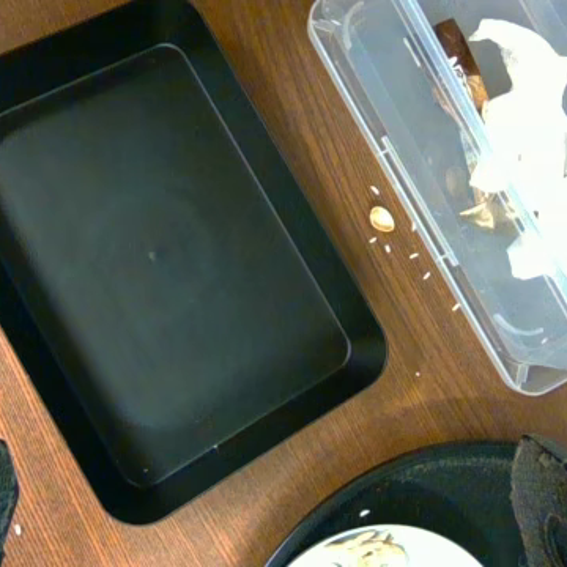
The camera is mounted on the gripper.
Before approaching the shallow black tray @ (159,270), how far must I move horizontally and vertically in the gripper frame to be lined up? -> 6.9 centimeters to the left / 6.5 centimeters down
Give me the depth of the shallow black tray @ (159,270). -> around 33.0 centimeters
